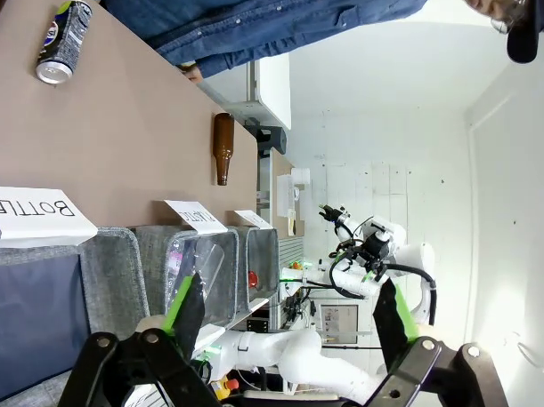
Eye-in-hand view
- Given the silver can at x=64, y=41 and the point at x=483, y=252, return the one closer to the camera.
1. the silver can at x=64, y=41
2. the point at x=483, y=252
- 1. the silver can at x=64, y=41
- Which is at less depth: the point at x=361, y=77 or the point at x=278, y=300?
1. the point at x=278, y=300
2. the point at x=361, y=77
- 1. the point at x=278, y=300
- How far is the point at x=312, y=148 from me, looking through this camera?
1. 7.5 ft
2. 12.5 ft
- 2. 12.5 ft
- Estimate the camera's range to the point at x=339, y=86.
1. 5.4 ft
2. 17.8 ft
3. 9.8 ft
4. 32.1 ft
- 3. 9.8 ft
